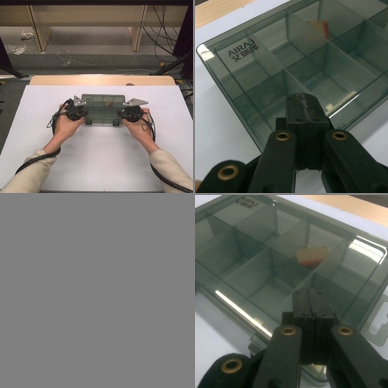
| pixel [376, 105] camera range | 12.6 cm |
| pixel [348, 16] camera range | 18.6 cm |
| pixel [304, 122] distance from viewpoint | 6.9 cm |
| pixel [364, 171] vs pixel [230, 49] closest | Pixel [364, 171] |
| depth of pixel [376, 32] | 17.0 cm |
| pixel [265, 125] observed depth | 16.0 cm |
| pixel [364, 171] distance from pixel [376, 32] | 15.9 cm |
